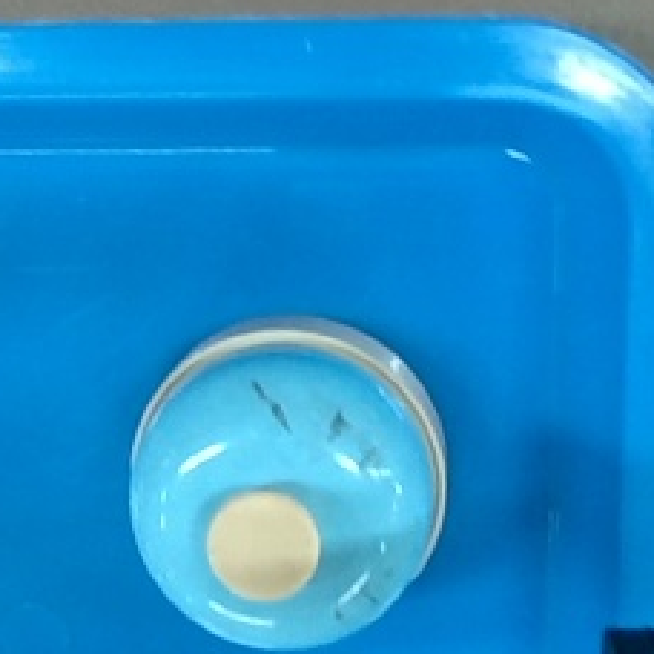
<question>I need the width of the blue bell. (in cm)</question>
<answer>About 6 centimeters.</answer>
